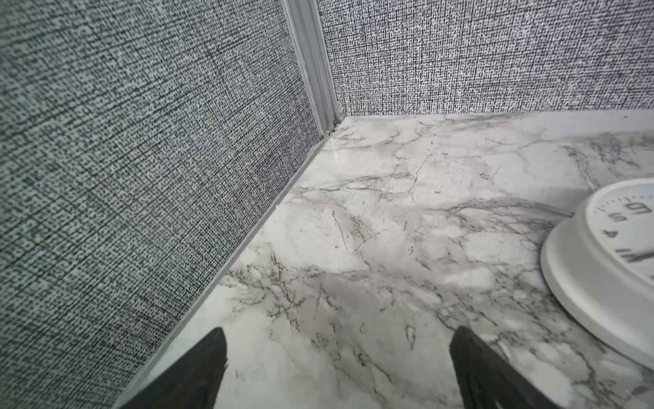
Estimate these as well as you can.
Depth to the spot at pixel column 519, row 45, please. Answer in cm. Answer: 32.6 centimetres, roughly.
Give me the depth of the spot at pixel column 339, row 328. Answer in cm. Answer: Roughly 19.7 centimetres.
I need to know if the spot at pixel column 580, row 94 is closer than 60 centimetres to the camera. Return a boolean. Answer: true
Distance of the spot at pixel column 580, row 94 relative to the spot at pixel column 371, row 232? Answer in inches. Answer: The distance is about 14.4 inches.
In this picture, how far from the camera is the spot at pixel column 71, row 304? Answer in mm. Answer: That's 212 millimetres.
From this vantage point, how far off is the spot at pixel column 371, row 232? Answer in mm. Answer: Approximately 256 millimetres.
